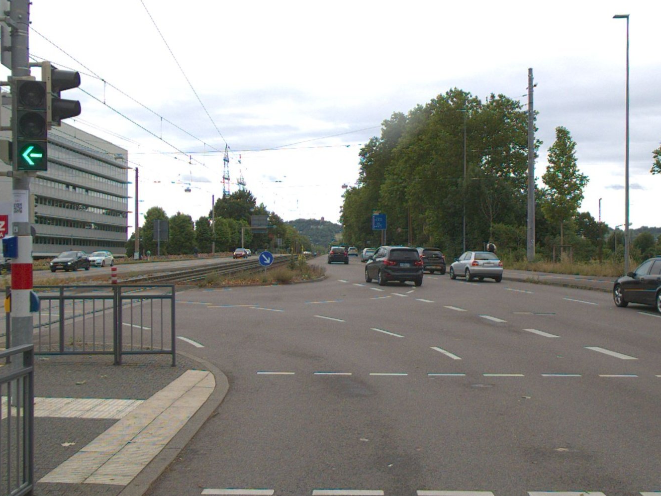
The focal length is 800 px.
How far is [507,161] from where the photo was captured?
67.6 meters

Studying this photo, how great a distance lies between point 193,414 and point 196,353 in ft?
14.7

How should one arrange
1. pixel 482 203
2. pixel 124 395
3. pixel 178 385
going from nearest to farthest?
pixel 124 395
pixel 178 385
pixel 482 203

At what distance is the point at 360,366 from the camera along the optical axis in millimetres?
10833

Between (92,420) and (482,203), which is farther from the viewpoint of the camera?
(482,203)

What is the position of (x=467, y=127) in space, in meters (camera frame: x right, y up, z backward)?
(11.32, 9.49, -65.95)

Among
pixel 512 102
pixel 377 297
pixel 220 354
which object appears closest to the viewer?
pixel 220 354

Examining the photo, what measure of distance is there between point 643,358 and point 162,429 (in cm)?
773

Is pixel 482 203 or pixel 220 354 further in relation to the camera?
pixel 482 203

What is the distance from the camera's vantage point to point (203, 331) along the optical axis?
608 inches

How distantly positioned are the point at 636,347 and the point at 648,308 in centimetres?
993

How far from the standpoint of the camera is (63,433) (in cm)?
680

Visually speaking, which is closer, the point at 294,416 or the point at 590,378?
the point at 294,416

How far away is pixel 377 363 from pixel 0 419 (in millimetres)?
7216

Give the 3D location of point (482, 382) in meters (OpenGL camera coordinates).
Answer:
(1.83, -1.55, -9.63)

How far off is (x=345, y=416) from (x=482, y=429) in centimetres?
139

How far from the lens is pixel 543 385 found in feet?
31.2

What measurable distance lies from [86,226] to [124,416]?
1.82 m

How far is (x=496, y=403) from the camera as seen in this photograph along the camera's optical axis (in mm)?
8278

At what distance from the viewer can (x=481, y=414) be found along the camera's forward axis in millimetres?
7783

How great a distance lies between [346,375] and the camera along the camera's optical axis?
10.2 meters

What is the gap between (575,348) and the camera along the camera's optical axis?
12.9 m

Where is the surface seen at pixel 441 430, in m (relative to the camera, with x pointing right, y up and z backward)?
(1.00, -1.55, -7.15)
